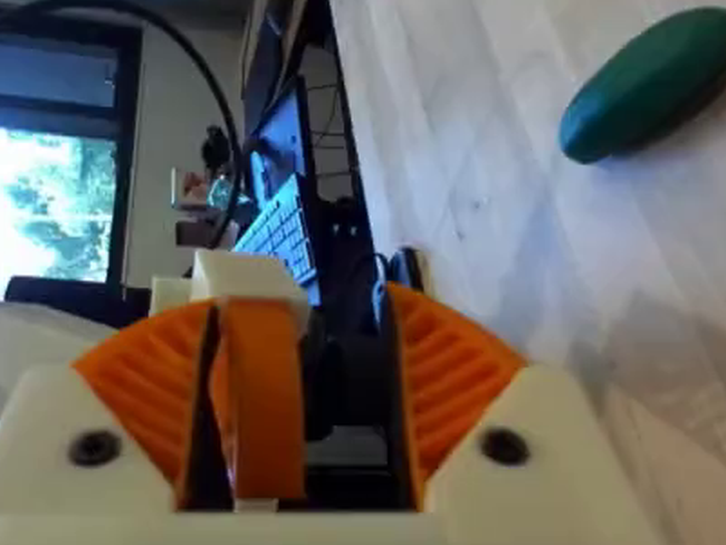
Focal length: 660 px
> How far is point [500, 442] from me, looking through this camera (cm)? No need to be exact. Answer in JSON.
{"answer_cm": 12}
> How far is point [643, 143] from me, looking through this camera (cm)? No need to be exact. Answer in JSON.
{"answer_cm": 30}
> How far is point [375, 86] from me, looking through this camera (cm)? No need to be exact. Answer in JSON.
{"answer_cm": 62}
